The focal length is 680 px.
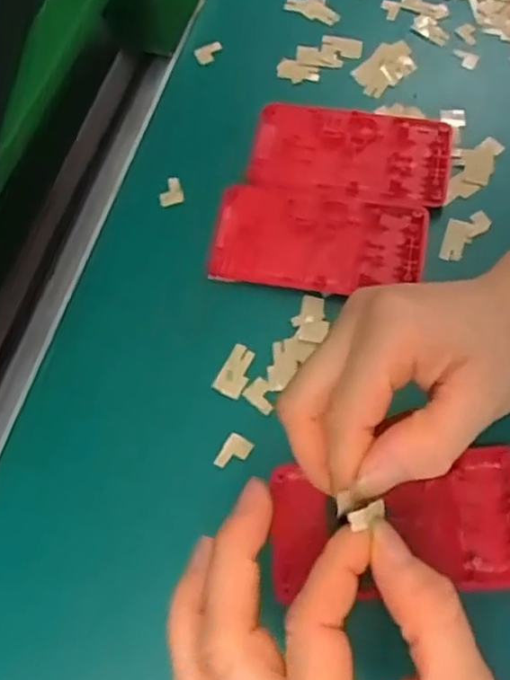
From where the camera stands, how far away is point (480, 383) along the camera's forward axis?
22.9 cm

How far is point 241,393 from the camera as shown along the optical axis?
369mm

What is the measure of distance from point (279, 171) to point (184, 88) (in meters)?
0.106

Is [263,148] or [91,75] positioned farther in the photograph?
[91,75]

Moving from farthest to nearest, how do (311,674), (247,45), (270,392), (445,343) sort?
(247,45) > (270,392) > (445,343) > (311,674)

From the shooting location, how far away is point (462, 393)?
0.227 metres

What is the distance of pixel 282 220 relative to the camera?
394 millimetres

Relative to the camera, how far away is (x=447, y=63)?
1.398 feet

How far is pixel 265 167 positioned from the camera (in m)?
0.410

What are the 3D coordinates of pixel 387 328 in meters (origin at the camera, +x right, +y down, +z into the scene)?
(0.045, -0.004, 0.227)

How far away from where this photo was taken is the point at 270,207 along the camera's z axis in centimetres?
39.9

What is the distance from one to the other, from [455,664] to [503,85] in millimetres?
365

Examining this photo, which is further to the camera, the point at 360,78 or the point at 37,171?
the point at 37,171

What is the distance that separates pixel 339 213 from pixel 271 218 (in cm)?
4.1

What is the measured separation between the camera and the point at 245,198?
1.330 ft

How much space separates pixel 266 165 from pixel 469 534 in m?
0.236

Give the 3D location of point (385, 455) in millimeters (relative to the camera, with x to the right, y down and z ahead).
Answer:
(43, 37, 224)

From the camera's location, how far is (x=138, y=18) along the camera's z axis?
41.5cm

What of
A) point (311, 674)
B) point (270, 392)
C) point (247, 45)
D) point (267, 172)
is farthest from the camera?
point (247, 45)

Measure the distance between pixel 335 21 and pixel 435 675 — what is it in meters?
0.401

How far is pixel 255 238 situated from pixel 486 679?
0.826 ft

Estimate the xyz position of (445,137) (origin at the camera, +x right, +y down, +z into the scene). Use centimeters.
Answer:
(11.6, -12.3, 39.2)

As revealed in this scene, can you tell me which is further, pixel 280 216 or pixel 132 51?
pixel 132 51
